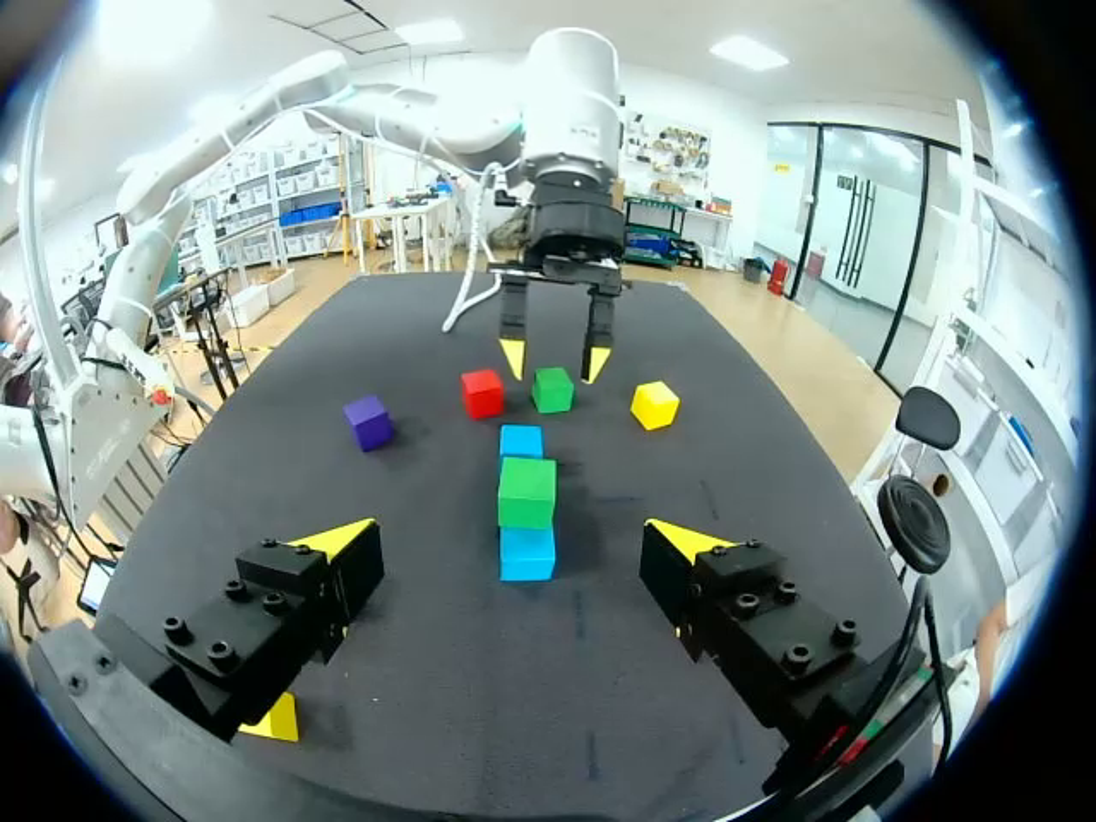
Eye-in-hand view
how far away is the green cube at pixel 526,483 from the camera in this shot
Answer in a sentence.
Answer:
The distance from the camera to the green cube at pixel 526,483 is 0.190m.
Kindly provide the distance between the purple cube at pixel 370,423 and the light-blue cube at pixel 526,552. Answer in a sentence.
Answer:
In the real scene, the purple cube at pixel 370,423 and the light-blue cube at pixel 526,552 are separated by 0.165m, point to point.
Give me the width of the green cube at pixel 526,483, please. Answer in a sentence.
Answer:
The green cube at pixel 526,483 is roughly 0.030m across.
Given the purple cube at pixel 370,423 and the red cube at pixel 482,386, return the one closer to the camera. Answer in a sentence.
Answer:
In the comparison between the purple cube at pixel 370,423 and the red cube at pixel 482,386, the closer to the camera is the purple cube.
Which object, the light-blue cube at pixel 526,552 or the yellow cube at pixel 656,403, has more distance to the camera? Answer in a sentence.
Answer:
Measured from the camera, the farther of the light-blue cube at pixel 526,552 and the yellow cube at pixel 656,403 is the yellow cube.
